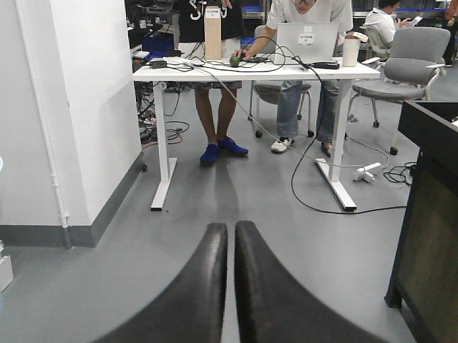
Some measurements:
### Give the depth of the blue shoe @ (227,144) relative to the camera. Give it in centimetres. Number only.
266.4

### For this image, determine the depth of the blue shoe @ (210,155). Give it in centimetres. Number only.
254.1

